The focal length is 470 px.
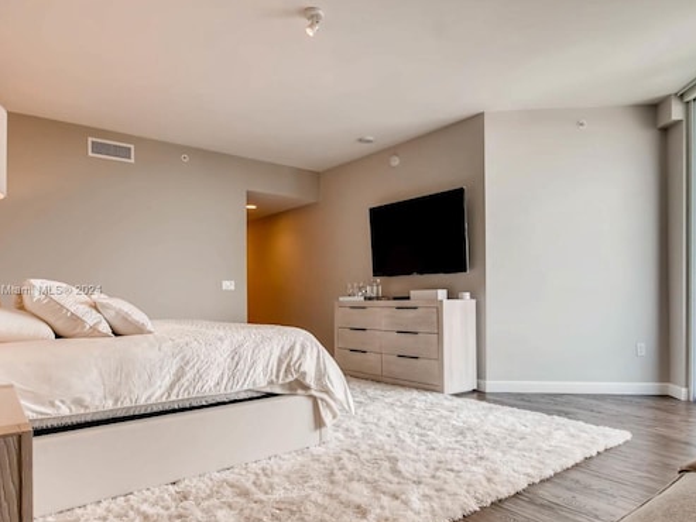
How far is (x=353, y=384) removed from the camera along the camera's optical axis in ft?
15.2

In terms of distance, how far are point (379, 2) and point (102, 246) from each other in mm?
3610

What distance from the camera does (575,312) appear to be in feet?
14.0

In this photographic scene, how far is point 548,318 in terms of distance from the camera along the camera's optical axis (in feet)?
14.2

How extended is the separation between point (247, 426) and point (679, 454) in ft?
7.97

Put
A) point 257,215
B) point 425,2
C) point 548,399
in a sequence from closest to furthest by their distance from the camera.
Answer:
point 425,2 < point 548,399 < point 257,215

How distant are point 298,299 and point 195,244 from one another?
1.88m

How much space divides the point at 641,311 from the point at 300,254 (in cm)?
439

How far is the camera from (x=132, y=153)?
514 cm

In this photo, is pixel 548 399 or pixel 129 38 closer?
pixel 129 38

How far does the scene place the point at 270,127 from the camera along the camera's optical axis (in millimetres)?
4967

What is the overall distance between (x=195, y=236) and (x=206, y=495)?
3832 millimetres

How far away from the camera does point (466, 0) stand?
2.84 m

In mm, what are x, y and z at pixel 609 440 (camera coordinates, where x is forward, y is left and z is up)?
(2750, -1605, -1107)

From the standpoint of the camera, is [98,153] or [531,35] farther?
[98,153]

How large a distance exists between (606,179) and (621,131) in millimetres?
463

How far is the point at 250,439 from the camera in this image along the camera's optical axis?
249 centimetres

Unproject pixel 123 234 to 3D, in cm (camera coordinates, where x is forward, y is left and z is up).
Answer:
(503, 231, 26)

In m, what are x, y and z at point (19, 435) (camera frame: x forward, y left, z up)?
(1.04, 0.71, -0.38)

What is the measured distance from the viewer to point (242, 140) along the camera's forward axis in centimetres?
535

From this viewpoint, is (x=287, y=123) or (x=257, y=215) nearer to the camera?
(x=287, y=123)

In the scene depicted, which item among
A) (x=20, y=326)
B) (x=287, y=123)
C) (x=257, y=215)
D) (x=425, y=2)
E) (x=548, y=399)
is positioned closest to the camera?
(x=20, y=326)

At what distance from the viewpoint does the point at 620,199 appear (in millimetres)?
4256
